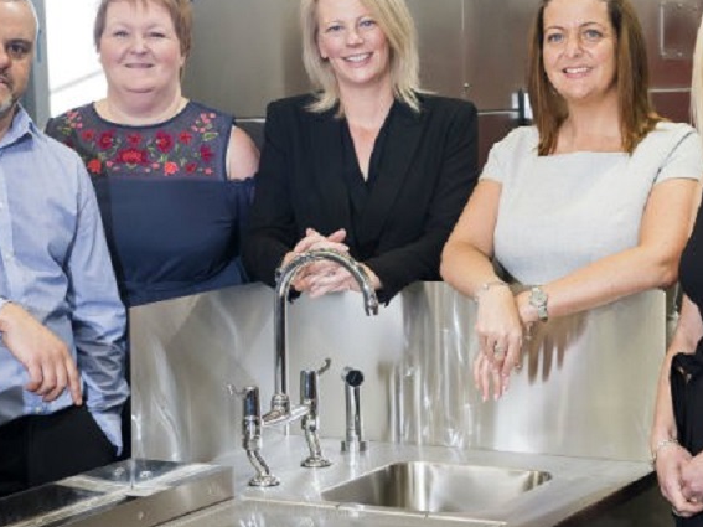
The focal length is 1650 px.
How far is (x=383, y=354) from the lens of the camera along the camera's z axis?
293 cm

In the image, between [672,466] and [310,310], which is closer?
[672,466]

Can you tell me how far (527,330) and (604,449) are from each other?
0.77ft

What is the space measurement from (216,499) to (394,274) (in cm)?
55

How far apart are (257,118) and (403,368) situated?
3.83 feet

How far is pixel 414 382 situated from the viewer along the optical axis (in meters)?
2.91

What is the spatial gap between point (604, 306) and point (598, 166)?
276 millimetres

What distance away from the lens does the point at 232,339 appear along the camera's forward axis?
2956 mm

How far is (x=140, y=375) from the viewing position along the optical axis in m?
2.76

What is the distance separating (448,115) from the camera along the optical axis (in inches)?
122

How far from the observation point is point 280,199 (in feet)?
10.2

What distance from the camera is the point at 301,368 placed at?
2.98 metres

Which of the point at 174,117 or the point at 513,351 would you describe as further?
the point at 174,117

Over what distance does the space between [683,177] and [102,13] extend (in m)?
1.16

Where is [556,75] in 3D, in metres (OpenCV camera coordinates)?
(0.36, -0.33, 2.87)

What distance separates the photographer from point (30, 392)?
246cm

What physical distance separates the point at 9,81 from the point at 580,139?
1.00m

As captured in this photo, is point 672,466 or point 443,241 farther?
point 443,241

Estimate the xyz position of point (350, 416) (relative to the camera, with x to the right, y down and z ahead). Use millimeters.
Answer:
(-2, 265, 2875)

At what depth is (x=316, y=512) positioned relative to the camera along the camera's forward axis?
8.17 ft

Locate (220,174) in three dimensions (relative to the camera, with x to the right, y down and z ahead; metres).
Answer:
(-0.25, -0.17, 3.17)
